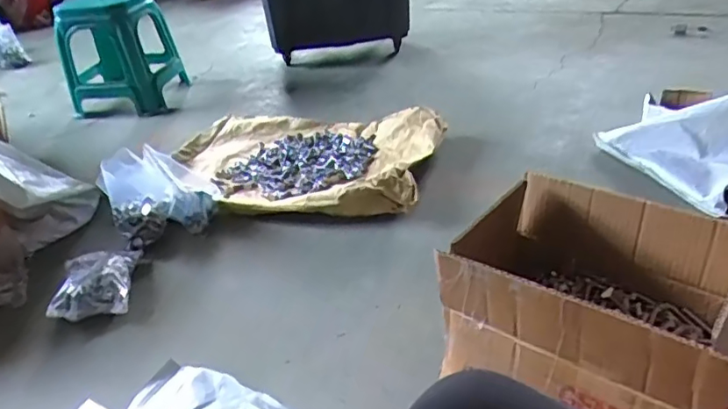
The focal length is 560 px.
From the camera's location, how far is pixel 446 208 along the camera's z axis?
1.23 m

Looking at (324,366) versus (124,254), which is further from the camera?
(124,254)

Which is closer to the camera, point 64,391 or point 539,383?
point 539,383

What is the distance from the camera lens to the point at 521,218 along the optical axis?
861mm

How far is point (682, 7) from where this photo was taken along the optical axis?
1.69m

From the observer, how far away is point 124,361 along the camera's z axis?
98.4 centimetres

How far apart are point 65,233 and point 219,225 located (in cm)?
39.9

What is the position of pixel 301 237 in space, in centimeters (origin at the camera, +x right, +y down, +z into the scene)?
(-14.0, 7.4, 125.8)

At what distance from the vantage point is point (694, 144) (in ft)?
4.08

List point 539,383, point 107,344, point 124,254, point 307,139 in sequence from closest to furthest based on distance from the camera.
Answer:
point 539,383 → point 107,344 → point 124,254 → point 307,139

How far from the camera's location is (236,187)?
4.720 ft

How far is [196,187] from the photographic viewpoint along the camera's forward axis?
1347mm

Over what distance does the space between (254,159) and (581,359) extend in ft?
3.62

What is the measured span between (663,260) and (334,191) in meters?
0.68

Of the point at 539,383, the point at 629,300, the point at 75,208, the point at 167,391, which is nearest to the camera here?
the point at 539,383

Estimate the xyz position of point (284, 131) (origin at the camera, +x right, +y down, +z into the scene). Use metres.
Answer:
(-0.237, -0.219, 1.681)

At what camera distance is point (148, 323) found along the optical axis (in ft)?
3.39

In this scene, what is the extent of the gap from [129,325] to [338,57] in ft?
4.28

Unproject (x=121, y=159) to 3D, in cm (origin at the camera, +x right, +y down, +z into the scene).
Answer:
(-52.6, -9.8, 122.1)

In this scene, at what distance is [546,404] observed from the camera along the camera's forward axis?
374 mm

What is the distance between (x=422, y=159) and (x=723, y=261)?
716 millimetres

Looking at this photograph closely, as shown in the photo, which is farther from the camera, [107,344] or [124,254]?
[124,254]

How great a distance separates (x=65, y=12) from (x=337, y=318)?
4.848 feet
